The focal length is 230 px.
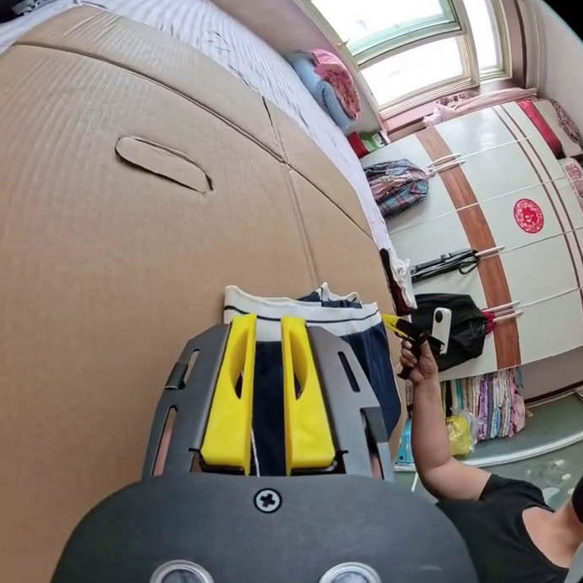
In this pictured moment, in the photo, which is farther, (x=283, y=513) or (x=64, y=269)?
(x=64, y=269)

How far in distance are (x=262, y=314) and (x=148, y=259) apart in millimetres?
143

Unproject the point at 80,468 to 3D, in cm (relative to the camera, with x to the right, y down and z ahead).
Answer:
(-15.0, 12.5, 9.1)

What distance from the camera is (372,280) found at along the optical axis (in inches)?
36.96

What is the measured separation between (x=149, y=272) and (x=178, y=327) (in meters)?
0.061

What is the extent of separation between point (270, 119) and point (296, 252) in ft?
1.529

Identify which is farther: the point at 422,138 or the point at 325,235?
the point at 422,138

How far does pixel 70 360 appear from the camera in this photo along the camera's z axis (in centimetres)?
11.7

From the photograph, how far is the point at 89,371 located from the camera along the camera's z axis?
0.418ft

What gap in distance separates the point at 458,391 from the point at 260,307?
3.101 m

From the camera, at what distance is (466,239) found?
2.393 metres

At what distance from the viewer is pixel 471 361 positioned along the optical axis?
216.5 centimetres

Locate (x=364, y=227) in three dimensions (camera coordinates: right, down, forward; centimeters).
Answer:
(36.5, -31.9, 113.9)

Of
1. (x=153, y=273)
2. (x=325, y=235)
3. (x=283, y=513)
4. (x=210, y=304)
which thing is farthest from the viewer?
(x=325, y=235)

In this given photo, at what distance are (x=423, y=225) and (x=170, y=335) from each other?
319.1 cm

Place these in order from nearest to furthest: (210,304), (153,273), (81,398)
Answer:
(81,398) → (153,273) → (210,304)

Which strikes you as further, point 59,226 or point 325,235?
point 325,235

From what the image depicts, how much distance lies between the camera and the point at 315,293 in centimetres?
44.1

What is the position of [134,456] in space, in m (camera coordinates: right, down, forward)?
(-0.123, 0.130, 0.130)

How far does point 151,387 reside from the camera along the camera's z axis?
0.166m

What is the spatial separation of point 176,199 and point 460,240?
3.125m

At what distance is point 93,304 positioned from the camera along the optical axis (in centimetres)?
14.5

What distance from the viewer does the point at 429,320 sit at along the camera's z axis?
233.8 cm
